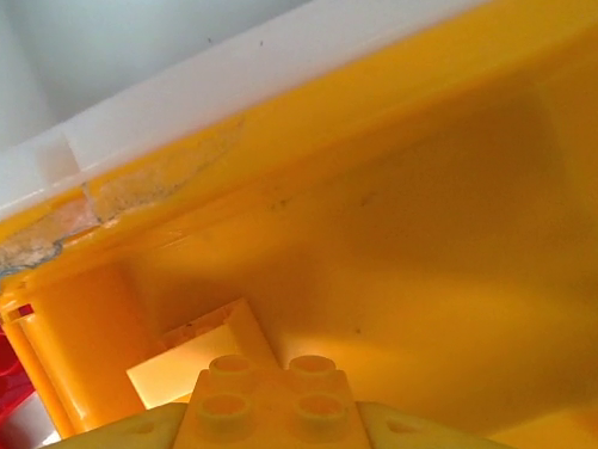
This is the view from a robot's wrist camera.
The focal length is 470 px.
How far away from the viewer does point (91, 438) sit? ~7.1 cm
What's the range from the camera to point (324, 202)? ~14.9 cm
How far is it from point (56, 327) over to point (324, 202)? ~8.4 cm
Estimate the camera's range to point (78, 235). ~7.6 cm
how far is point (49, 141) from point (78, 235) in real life ~1.6 cm
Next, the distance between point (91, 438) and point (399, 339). ~10.4 cm
